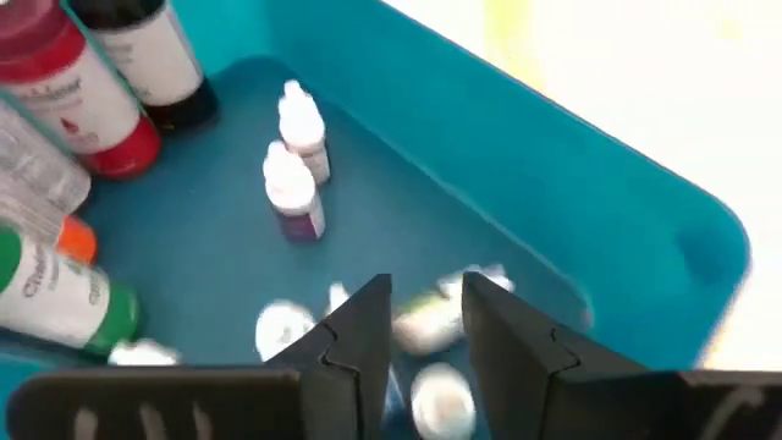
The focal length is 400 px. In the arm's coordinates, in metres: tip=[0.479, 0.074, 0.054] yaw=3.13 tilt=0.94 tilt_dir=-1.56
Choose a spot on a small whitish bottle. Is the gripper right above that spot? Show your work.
Small whitish bottle: pixel (430, 320)
Going straight down, the gripper lands at: (425, 331)
Offset right in the picture ≈ 0.002 m
Offset up in the picture ≈ 0.003 m
Picture right, in the arm's axes = (cos(yaw), sin(yaw)) = (cos(3.13), sin(3.13)) = (-1.000, 0.012)
Picture up, in the arm's axes = (-sin(yaw), cos(yaw)) = (-0.012, -1.000)
Move = offset right * picture right + offset up * picture up = 0.002 * (-1.000, 0.012) + 0.003 * (-0.012, -1.000) = (-0.002, -0.003) m
New position = tip + move = (0.479, 0.074) + (-0.002, -0.003) = (0.477, 0.071) m
Distance to move = sqrt((-0.002)^2 + (-0.003)^2) = 0.004 m
Lined up (within 0.02 m)? 0.004 < 0.02, so yes
